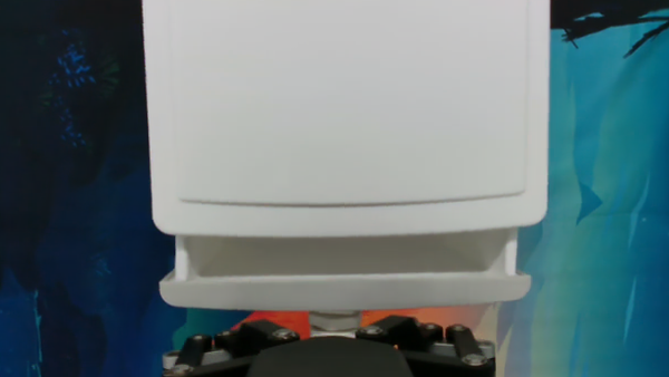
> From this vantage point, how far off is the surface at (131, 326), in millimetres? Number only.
401
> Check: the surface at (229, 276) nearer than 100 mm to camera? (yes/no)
no
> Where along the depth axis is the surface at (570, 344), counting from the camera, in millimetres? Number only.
425
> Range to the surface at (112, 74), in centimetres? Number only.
38.9
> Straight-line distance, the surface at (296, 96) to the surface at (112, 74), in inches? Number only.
9.5
